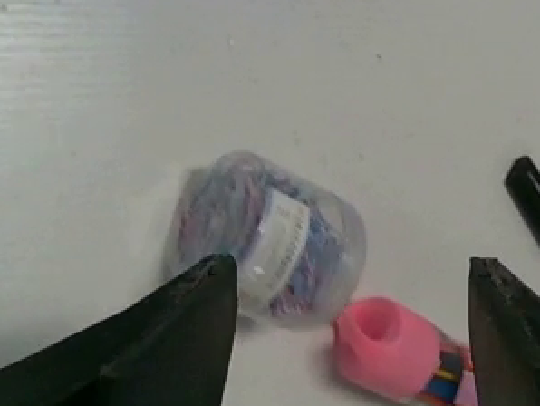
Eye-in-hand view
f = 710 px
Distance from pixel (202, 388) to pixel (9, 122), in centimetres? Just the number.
16.2
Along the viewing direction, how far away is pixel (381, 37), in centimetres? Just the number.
36.4
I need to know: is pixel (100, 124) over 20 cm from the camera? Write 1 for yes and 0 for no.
1
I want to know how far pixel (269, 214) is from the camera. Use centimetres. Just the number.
25.2
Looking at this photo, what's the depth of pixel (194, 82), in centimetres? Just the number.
29.9
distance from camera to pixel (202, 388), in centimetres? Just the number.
12.7
